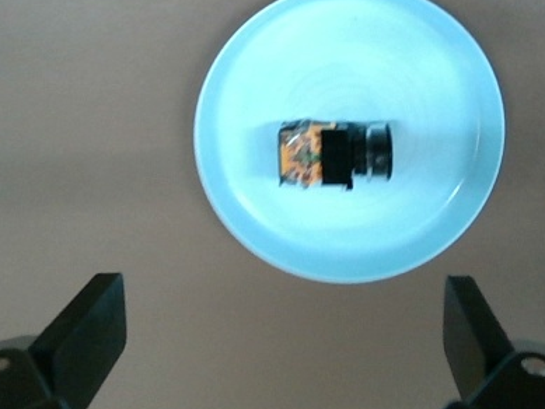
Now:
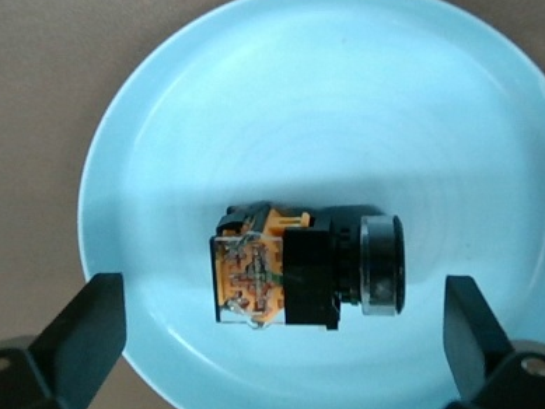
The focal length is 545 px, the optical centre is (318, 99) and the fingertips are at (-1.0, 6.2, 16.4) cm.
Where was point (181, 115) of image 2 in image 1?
[255, 65]
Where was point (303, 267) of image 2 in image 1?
[332, 150]
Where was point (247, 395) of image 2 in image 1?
[293, 240]
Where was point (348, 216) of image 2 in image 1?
[358, 124]
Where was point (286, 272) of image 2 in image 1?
[322, 153]
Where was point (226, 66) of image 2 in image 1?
[282, 34]
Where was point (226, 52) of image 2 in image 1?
[283, 26]
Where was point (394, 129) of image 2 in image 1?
[385, 72]
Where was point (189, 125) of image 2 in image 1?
[260, 71]
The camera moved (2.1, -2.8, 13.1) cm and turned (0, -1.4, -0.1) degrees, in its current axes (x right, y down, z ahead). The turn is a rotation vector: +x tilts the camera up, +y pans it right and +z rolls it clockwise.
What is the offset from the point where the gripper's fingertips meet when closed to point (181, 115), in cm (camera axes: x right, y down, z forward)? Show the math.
Same point in image 1: (255, 65)
Lens distortion: small
Without the rotation = (255, 65) rotated by (0, 1.4, 0.1) degrees = (269, 65)
Parallax in x = 269 - 181 = 88 px
Pixels from centre = 269 - 318 = -49 px
Depth = (focal length · move right - pixels from centre · move ahead) / parallax = (545 · 2.1 - (-49) · 13.1) / 88 = (1144.5 - (-641.9)) / 88 = 1786.4 / 88 = 20.3 cm
Right of the camera = (x - centre x) · depth / focal length = (181 - 318) · 20.3 / 545 = -5.1 cm
Down from the camera = (y - centre y) · depth / focal length = (115 - 99) · 20.3 / 545 = 0.6 cm
From the fingertips = (right, down, depth) - fingertips = (-5.1, 0.6, 20.3) - (-1.0, 6.2, 16.4) = (-4.1, -5.6, 3.9) cm
Between the fingers? no
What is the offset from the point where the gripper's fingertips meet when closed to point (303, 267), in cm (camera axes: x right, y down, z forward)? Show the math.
Same point in image 1: (332, 150)
Lens distortion: small
Without the rotation = (332, 150) rotated by (0, 1.4, 0.1) degrees = (345, 150)
Parallax in y = 150 - 267 = -117 px
Pixels from centre = 150 - 99 = 51 px
Depth = (focal length · move down - pixels from centre · move ahead) / parallax = (545 · (-2.8) - 51 · 13.1) / (-117) = (-1526 - 668.1) / (-117) = -2194.1 / (-117) = 18.8 cm
Right of the camera = (x - centre x) · depth / focal length = (303 - 318) · 18.8 / 545 = -0.5 cm
Down from the camera = (y - centre y) · depth / focal length = (267 - 99) · 18.8 / 545 = 5.8 cm
From the fingertips = (right, down, depth) - fingertips = (-0.5, 5.8, 18.8) - (-1.0, 6.2, 16.4) = (0.5, -0.4, 2.4) cm
Between the fingers? no
